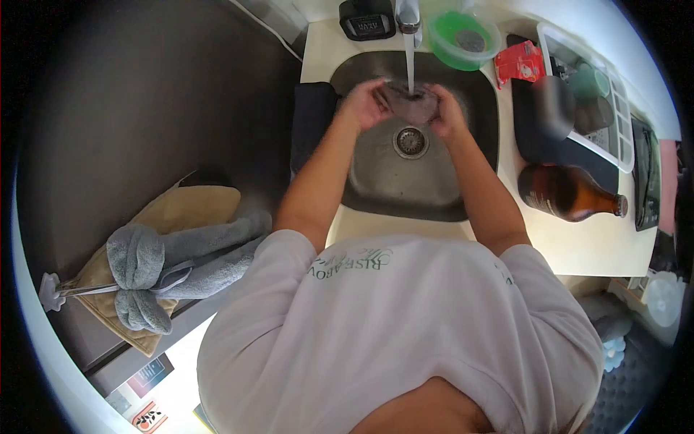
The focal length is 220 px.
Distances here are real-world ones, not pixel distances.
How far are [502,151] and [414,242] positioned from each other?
12.61 inches

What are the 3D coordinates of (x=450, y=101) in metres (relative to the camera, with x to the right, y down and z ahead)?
(0.182, -0.230, 0.337)

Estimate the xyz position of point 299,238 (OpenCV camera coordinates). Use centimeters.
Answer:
(-6.6, 1.5, 27.4)

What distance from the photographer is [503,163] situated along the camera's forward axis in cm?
37.0

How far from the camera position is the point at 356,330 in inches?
6.37

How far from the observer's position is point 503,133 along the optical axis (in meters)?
0.354

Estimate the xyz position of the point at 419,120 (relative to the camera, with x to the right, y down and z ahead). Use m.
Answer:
(0.135, -0.213, 0.401)

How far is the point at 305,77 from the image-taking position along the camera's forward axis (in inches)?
16.83

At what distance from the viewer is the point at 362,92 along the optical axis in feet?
1.187

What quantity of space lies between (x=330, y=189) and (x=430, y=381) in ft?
0.922

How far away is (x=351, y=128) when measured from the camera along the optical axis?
0.366 metres

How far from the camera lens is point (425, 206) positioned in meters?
0.545

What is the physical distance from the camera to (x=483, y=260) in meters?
0.198

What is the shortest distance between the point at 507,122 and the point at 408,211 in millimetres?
327

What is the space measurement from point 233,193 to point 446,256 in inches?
11.59

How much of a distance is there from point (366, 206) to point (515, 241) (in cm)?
37.9

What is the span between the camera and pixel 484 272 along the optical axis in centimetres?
18.4

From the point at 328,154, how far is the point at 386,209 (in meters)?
0.272
